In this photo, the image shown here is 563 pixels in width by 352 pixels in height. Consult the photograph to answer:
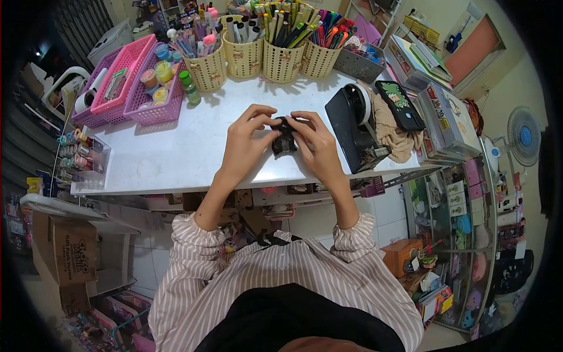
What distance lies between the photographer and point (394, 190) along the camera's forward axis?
1.48 meters

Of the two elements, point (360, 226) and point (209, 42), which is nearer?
point (209, 42)

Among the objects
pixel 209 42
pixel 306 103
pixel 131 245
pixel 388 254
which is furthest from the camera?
pixel 388 254

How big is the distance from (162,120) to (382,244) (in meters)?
1.77

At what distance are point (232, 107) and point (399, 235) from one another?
1.79 metres

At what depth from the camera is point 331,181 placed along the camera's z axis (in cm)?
28.4

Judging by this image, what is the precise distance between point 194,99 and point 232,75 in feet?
0.35

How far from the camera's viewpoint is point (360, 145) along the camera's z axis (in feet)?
0.97

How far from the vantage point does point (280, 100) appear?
361mm

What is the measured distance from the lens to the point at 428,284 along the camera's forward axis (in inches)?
30.28

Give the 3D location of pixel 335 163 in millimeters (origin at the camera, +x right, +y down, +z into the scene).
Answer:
(91, -13, 274)

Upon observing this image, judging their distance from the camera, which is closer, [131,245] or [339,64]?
[339,64]

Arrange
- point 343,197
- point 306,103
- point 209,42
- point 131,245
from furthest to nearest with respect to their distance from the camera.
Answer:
point 131,245 > point 306,103 > point 343,197 > point 209,42

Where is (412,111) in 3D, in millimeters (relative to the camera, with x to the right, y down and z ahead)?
(327, -147, 329)

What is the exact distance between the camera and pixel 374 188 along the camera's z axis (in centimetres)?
79.9

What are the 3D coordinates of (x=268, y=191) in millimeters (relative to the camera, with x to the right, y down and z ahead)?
(-37, 82, 750)

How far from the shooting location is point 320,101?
0.37 metres

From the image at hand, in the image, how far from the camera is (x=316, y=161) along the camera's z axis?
0.28 meters

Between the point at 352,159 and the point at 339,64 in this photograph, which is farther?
the point at 339,64

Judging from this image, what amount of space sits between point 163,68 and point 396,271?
174.6cm

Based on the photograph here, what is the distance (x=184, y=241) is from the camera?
0.869 feet

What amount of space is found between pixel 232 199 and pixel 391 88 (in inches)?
23.49

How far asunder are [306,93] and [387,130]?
0.650 feet
